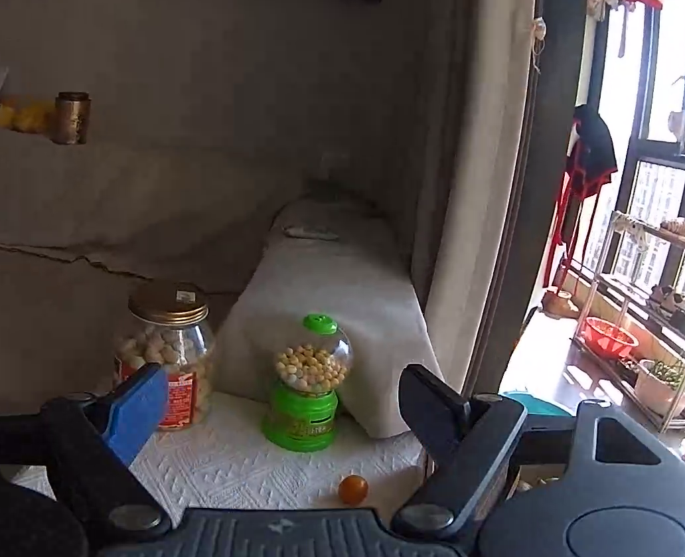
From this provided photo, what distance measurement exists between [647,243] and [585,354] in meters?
0.688

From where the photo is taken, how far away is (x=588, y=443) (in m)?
0.076

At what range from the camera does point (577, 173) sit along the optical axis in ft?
4.851

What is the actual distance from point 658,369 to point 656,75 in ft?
6.214

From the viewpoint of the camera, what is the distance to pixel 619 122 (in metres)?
2.948

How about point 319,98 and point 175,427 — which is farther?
point 319,98

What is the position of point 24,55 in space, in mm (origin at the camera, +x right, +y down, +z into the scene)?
(-990, -709, 1218)

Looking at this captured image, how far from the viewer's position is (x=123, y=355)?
48.3cm

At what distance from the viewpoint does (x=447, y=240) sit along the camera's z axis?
0.727 meters

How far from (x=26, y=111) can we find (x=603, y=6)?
10.498ft

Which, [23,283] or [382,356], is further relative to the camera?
[23,283]

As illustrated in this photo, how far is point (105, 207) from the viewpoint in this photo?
1.116m

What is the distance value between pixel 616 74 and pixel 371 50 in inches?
103.47

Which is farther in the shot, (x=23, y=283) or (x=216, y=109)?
(x=216, y=109)

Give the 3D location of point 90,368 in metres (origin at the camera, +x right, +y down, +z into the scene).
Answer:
(-0.385, 0.144, 0.688)

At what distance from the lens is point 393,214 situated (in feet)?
3.565

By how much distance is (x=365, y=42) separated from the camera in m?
1.263

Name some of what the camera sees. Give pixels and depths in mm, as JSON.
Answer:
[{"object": "smaller orange", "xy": [354, 489], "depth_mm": 458}, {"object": "shelf rack", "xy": [674, 312], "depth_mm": 1801}]
